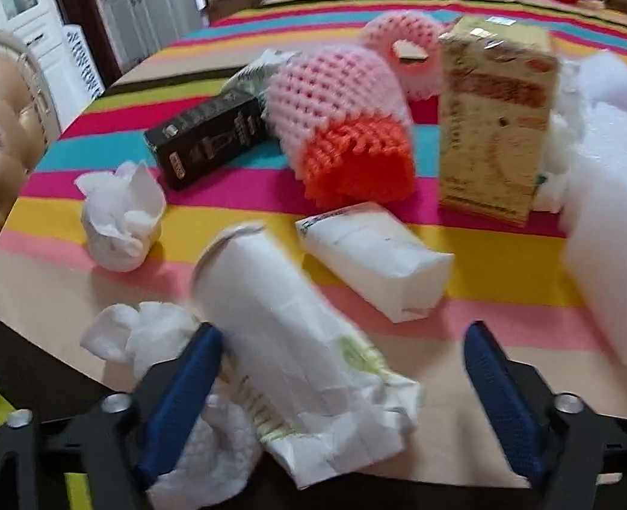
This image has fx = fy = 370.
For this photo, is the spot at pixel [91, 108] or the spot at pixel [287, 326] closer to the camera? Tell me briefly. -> The spot at pixel [287, 326], by the look of it.
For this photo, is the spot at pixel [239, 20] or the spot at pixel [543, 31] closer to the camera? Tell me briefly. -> The spot at pixel [543, 31], by the look of it.
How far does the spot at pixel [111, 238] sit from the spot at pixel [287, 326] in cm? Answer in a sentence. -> That's roughly 12 cm.
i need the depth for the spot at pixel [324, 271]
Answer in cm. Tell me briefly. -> About 18 cm from the camera.
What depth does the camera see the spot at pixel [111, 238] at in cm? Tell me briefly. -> Depth: 17 cm.
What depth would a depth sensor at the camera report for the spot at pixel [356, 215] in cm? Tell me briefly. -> Close to 17 cm.
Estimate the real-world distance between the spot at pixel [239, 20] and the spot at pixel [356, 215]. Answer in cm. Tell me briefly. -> About 67 cm apart.
